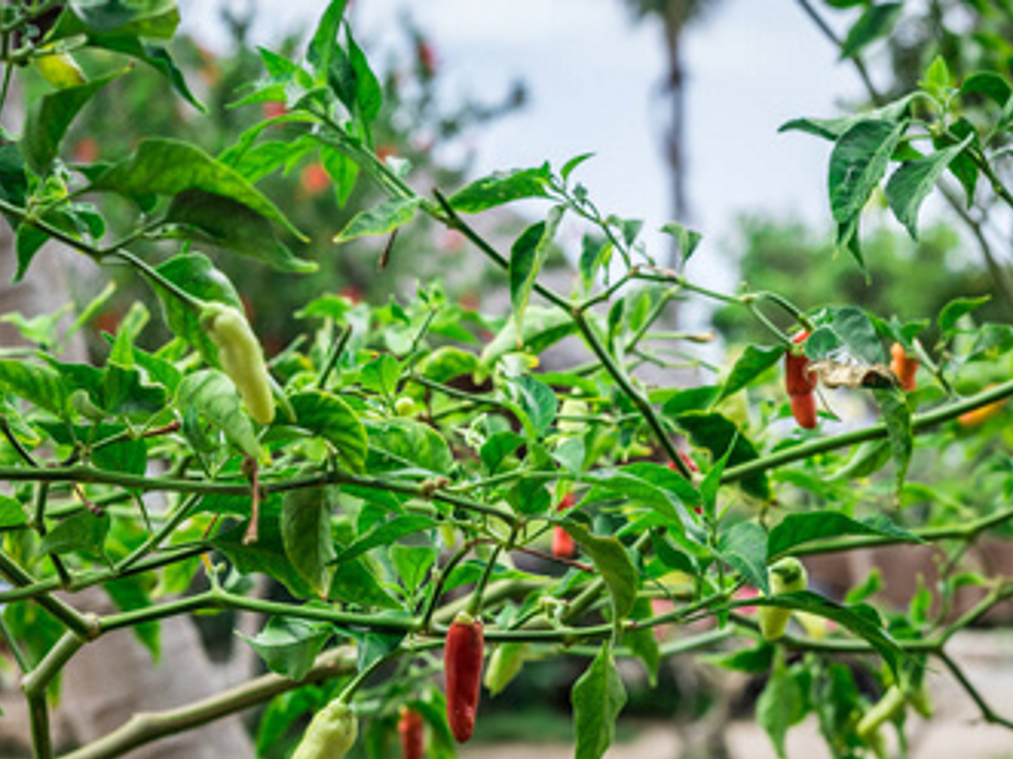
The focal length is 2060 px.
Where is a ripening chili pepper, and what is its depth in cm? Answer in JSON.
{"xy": [463, 674], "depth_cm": 68.9}
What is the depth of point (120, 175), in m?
0.647
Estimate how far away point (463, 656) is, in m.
0.689
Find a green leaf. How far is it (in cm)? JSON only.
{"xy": [185, 175], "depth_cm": 64.8}
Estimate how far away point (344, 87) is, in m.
0.700
